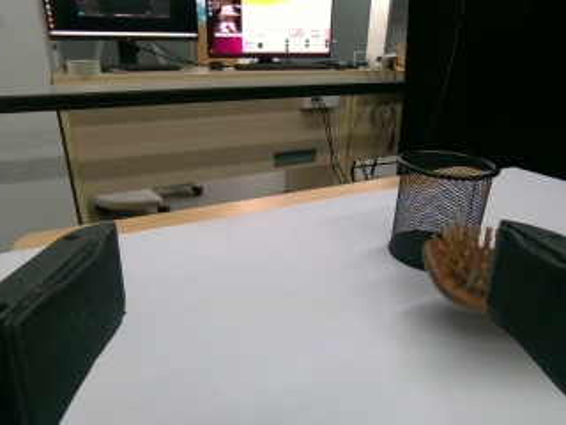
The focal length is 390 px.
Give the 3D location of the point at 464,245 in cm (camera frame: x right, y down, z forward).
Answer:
(13.5, 2.5, 29.4)

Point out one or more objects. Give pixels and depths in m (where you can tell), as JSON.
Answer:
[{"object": "mesh cup", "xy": [441, 206]}, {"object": "hairbrush", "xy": [458, 270], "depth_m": 0.285}]

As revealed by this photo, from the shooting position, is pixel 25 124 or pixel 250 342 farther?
pixel 25 124

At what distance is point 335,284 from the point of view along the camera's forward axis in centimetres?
35.2

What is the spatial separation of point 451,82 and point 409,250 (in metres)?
1.31

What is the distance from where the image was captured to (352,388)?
242 millimetres

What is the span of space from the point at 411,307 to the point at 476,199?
115 mm

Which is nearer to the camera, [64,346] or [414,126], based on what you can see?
[64,346]

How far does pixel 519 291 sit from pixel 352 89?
1.34 metres

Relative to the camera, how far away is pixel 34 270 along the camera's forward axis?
0.217ft

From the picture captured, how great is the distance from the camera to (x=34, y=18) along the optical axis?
1.10 metres

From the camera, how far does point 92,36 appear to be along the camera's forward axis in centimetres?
153.7

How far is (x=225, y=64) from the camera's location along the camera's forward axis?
1.77 meters

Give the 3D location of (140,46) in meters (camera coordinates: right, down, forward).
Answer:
(-0.674, -0.782, 1.774)

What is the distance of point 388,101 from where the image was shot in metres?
1.82

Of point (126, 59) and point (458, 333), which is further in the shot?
point (126, 59)

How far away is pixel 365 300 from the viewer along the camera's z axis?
33.0cm

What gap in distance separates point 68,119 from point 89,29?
508 mm
